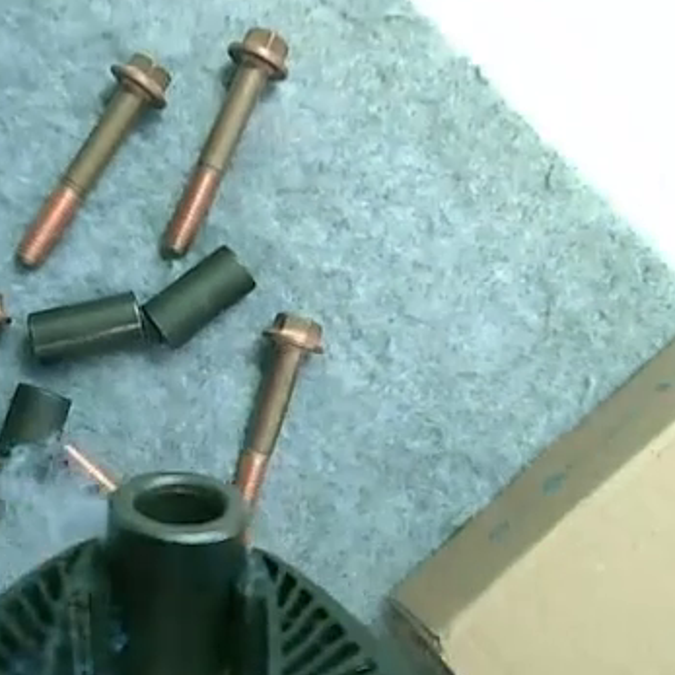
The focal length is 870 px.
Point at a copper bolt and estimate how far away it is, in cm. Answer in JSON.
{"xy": [142, 80], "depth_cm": 26.8}
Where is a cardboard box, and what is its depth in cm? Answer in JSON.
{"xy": [623, 609], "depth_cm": 29.7}
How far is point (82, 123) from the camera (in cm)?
28.1
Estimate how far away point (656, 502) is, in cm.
29.7
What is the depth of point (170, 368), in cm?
28.4
